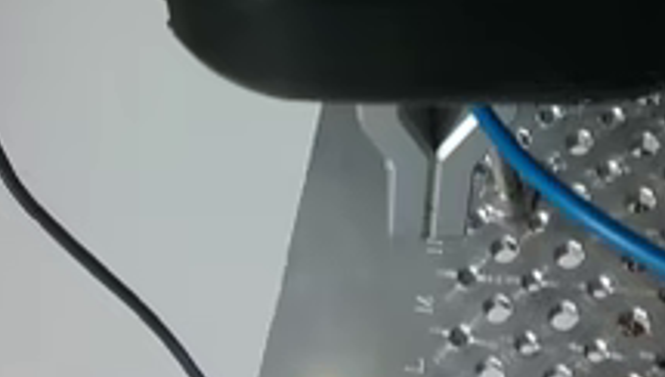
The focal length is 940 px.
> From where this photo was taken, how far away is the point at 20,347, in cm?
110.1 cm
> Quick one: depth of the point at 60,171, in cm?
124.4 cm
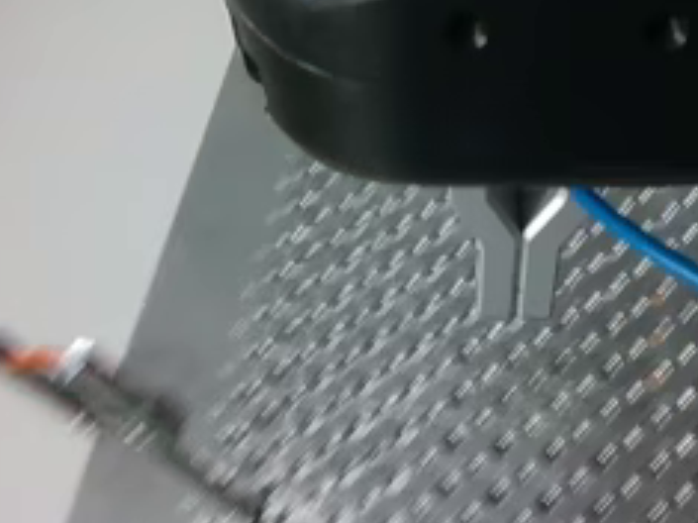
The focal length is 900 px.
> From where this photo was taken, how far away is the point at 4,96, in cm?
53.7 cm
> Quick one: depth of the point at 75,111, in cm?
52.0 cm
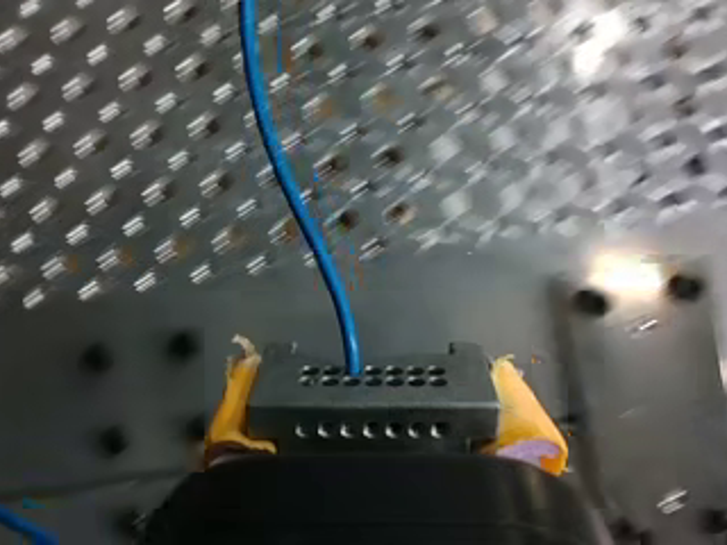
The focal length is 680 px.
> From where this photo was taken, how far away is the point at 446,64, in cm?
23.2 cm
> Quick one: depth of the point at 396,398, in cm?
11.1 cm
